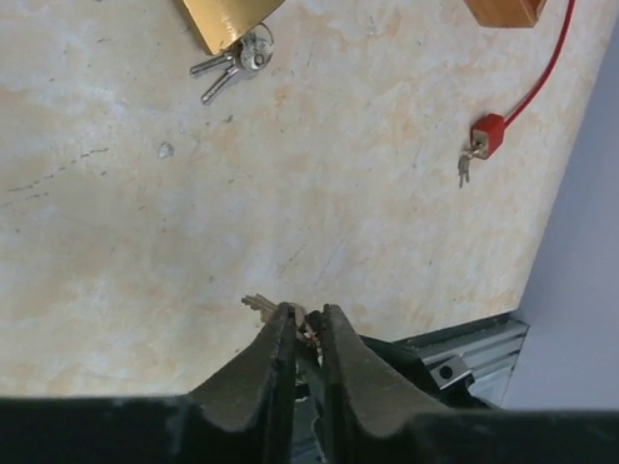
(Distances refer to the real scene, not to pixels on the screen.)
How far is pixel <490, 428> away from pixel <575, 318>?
78 cm
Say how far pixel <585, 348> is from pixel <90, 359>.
68 cm
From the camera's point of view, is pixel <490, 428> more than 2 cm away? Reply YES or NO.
YES
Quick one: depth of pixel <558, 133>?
61 cm
